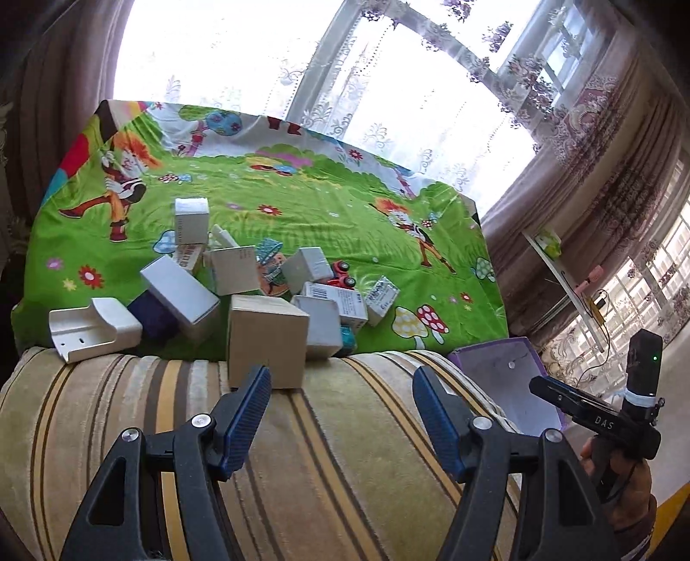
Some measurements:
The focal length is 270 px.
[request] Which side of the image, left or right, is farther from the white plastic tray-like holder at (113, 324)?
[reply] Right
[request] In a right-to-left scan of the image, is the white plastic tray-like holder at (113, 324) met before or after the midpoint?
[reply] After
